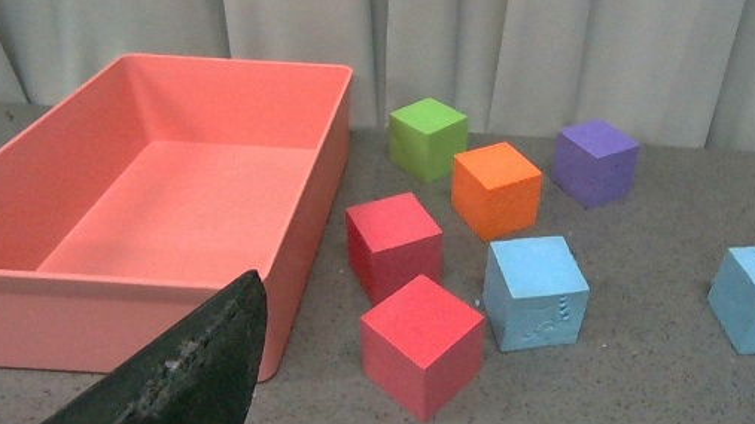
Query: Compute the distance between the fingertips and the blue block at pixel (536,287). No need to be exact.
Result: 13 in
